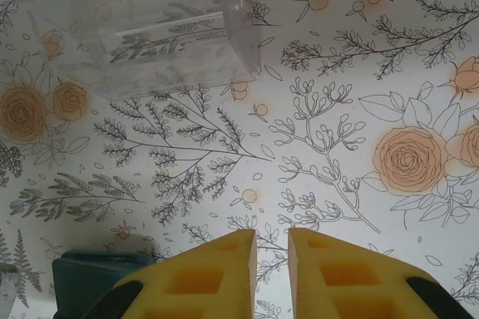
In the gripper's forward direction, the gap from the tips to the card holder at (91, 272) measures 8 cm.
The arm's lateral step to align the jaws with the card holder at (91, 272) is 12 cm to the left.
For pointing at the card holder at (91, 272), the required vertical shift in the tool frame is down.
